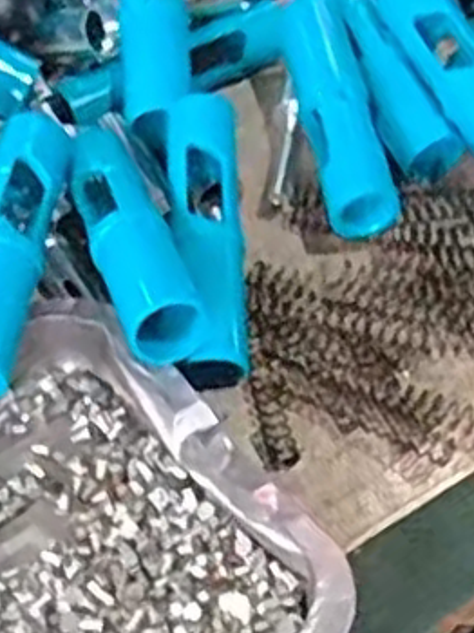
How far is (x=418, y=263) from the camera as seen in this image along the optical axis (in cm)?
43.1

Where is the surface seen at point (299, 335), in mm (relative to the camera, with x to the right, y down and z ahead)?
(25, 8, 419)

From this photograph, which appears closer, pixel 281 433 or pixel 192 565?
pixel 192 565

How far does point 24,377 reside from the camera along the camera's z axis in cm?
40.9

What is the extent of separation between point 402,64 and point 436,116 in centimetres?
3.4

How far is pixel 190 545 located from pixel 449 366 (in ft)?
0.426

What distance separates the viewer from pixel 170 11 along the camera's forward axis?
479 mm

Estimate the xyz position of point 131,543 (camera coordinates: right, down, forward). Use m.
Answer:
(-0.038, 0.081, 0.362)

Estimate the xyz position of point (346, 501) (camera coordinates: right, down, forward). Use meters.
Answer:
(0.041, 0.070, 0.381)

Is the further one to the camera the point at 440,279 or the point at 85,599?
the point at 440,279

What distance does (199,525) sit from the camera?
363 mm

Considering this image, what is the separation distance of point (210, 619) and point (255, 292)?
145mm

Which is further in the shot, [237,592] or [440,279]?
[440,279]

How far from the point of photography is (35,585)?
35.5 centimetres

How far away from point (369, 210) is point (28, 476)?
0.179m

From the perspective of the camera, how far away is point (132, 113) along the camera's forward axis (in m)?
0.457

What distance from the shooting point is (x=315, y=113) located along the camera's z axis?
0.462 m

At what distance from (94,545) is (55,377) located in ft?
0.252

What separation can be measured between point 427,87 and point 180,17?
0.116 metres

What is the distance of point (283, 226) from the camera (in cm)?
46.6

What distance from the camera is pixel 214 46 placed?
52.4 cm
